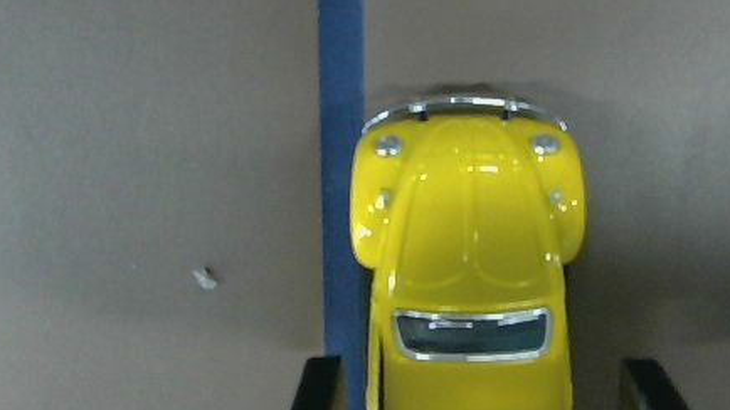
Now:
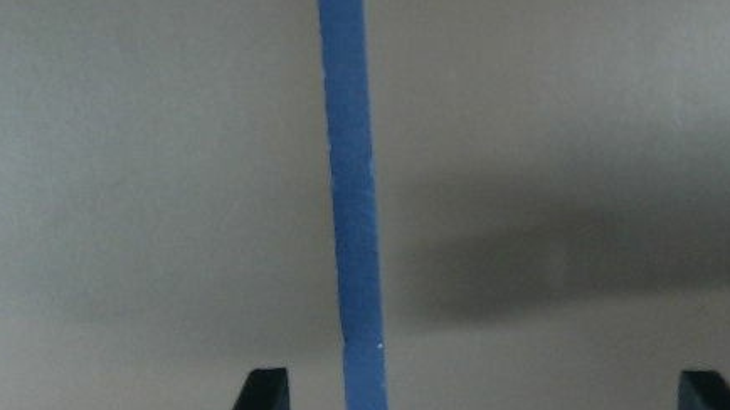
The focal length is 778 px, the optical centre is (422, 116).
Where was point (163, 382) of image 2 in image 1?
out of view
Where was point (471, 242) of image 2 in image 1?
out of view
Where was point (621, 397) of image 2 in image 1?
out of view
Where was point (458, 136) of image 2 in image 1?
out of view
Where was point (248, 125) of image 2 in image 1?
out of view
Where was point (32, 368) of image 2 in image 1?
out of view
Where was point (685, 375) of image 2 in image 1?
on the gripper
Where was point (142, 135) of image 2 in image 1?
out of view
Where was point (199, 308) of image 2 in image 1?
out of view
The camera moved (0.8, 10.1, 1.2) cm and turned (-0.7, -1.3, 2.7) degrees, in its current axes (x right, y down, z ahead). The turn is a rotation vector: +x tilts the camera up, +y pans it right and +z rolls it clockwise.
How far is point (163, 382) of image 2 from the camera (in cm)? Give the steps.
Match in image 1: out of view, so can't triangulate
Depth ~ 19.1 cm
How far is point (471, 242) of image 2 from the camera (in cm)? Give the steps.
Match in image 1: out of view, so can't triangulate
Depth ~ 18.5 cm
